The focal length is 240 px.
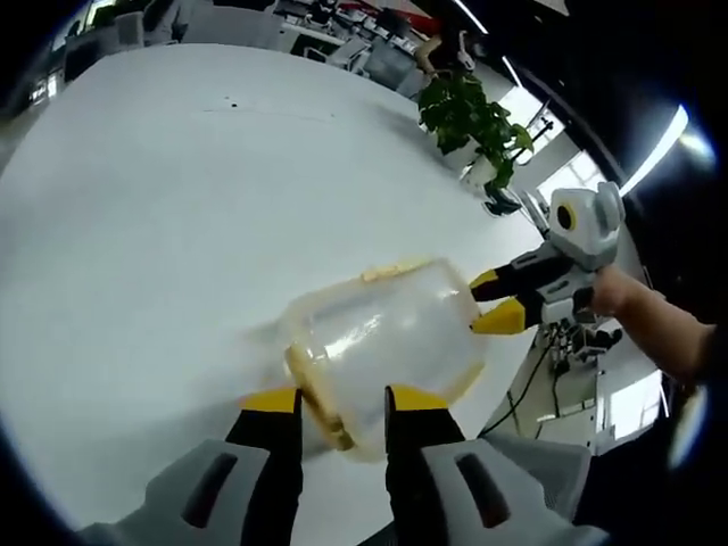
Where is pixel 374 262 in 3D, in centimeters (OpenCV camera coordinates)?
(2.0, -1.5, 27.6)

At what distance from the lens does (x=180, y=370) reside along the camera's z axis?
0.127m

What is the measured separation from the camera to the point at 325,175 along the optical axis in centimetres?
30.7

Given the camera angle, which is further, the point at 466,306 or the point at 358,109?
the point at 358,109

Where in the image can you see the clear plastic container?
(381, 341)

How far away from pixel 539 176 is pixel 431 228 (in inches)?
222.20

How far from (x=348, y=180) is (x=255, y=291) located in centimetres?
21.8

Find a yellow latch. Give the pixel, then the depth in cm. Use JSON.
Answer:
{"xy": [324, 415], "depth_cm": 10.7}

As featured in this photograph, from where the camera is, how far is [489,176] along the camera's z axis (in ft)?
1.923

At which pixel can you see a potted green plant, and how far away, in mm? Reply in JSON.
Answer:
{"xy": [472, 114], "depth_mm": 453}

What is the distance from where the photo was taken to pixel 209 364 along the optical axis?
0.142 metres

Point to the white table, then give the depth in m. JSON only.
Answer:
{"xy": [171, 205], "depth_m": 0.174}

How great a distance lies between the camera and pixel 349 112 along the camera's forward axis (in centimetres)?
47.9

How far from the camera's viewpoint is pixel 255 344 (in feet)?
0.552

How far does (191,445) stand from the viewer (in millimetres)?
104

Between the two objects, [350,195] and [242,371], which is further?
[350,195]

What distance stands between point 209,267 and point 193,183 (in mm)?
105

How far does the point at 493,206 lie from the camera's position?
0.665 m

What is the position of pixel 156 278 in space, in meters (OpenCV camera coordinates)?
(-0.161, 0.002, 0.143)

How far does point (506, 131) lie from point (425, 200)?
37.8 centimetres

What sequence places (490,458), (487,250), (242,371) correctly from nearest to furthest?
1. (490,458)
2. (242,371)
3. (487,250)
